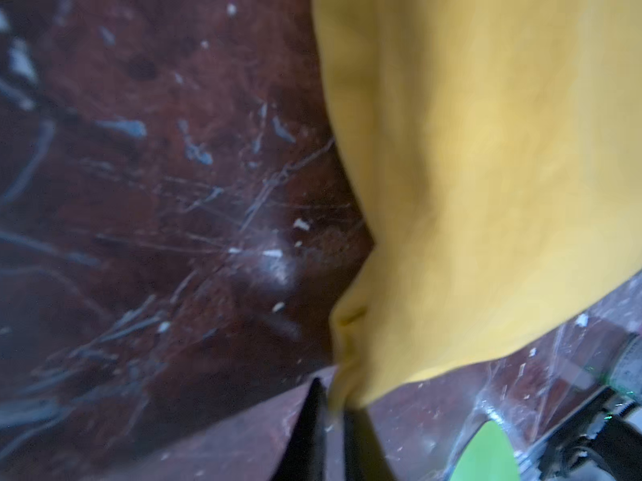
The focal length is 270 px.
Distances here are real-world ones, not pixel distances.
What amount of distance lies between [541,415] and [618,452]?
15.3cm

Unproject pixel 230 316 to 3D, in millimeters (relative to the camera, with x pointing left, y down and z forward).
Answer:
(26, 21, 80)

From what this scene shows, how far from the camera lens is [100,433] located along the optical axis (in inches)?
2.96

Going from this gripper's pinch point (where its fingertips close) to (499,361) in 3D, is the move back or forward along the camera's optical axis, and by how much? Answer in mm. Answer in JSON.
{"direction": "forward", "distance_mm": 79}

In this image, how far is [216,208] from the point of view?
2.70 inches

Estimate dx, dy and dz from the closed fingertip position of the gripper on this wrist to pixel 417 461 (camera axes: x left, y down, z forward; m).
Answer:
(-0.058, 0.080, 0.074)

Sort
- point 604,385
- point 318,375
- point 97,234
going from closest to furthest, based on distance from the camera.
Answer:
point 97,234, point 318,375, point 604,385

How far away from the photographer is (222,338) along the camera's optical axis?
0.081 m

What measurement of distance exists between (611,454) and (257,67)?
1.685ft

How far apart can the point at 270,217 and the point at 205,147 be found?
0.074 ft

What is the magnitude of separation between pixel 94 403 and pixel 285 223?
0.065 m

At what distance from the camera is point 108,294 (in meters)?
0.065

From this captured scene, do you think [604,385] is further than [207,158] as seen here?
Yes

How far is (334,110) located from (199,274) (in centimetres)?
5.4

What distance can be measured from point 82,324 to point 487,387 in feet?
0.712

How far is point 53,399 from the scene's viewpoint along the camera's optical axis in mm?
67

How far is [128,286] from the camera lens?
0.066 m

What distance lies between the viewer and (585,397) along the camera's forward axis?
317 millimetres

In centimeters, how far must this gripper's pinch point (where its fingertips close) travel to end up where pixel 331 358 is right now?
1.3

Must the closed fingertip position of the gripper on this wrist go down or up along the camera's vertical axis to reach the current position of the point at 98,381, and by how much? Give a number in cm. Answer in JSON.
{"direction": "up", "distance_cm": 1.7}

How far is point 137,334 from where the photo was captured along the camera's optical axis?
0.232 ft

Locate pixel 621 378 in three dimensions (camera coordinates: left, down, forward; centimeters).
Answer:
(-36.9, 15.9, 31.4)

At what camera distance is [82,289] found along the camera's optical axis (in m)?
0.062

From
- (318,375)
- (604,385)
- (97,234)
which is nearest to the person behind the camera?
(97,234)

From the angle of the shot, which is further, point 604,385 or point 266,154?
point 604,385

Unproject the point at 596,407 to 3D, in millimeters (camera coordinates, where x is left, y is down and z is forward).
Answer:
(-354, 200, 329)

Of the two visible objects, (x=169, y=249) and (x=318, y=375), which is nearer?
(x=169, y=249)
